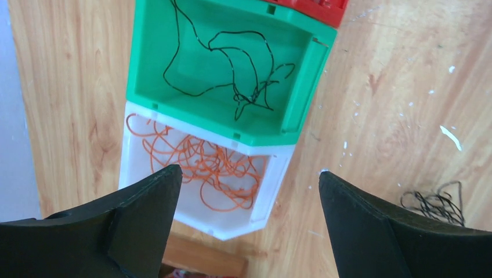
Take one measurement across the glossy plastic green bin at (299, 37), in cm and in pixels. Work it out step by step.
Physical span: about 18.3 cm
Edge pixels: (134, 27), (314, 93)
Span in pixels = sqrt((314 - 134)^2 + (93 - 27)^2) = 192 px
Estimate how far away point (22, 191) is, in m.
0.435
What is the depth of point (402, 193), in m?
0.294
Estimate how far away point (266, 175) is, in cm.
28.2
